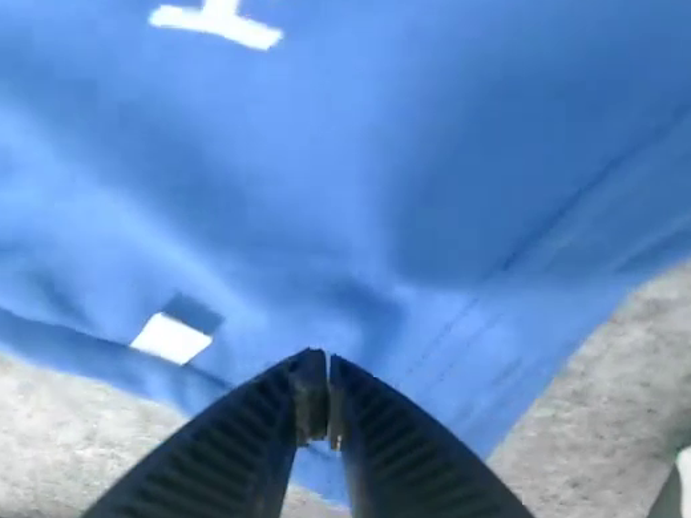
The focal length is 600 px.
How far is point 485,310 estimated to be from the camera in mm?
143

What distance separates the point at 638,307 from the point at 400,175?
0.215 feet

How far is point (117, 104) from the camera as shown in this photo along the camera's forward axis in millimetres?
119

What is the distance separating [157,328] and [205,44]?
0.083 m

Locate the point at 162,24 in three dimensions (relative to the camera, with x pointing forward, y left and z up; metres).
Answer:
(0.107, 0.032, 0.041)

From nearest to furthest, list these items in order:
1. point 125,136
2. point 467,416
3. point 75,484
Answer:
point 125,136, point 467,416, point 75,484

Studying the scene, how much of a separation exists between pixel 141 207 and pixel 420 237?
0.062 metres

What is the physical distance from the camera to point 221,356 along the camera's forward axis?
168mm

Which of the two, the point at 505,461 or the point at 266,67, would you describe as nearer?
the point at 266,67

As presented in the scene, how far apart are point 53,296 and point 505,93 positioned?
12.2 cm

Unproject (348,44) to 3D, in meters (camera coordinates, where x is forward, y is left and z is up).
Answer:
(0.106, -0.001, 0.037)

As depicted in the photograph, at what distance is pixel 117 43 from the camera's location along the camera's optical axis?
0.363ft

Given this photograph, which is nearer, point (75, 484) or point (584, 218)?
point (584, 218)

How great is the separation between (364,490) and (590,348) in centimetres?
8.0

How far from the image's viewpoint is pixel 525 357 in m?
0.150

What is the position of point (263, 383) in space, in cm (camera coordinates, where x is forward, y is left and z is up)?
(11.9, 1.6, -2.5)

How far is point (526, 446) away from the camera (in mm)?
181

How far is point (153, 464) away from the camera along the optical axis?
0.094 m

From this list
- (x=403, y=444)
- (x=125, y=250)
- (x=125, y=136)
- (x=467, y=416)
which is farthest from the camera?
(x=467, y=416)

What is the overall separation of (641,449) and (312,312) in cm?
10.7

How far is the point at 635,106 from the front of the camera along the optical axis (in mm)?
106

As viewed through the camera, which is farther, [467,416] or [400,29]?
[467,416]

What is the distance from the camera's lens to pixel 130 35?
109mm
